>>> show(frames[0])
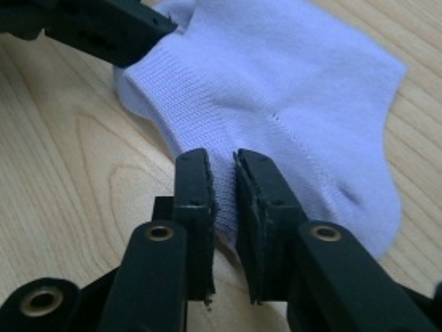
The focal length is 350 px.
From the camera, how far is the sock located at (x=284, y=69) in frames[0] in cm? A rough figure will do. 11 cm
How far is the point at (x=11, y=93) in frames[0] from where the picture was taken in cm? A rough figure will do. 13 cm
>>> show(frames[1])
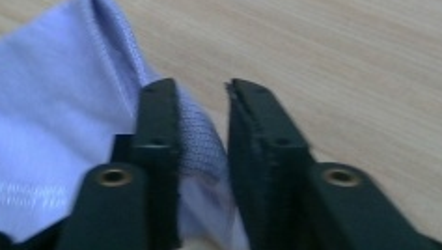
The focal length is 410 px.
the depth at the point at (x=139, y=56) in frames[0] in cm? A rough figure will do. 10 cm
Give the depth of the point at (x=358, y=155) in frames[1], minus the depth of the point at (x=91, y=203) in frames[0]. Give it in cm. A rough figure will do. 4 cm
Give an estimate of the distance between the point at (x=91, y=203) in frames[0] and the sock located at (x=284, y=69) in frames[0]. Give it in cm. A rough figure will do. 8 cm
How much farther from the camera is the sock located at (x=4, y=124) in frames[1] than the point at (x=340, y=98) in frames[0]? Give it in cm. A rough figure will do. 4 cm
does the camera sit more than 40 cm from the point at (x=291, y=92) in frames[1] Nope
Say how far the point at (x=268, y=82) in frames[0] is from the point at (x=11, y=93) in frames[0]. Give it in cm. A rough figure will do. 10 cm
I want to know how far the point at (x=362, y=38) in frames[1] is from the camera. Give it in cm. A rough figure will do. 18 cm
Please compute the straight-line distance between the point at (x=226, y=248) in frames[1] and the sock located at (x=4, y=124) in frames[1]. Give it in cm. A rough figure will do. 10 cm
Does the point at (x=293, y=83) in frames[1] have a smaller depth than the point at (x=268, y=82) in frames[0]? Nope
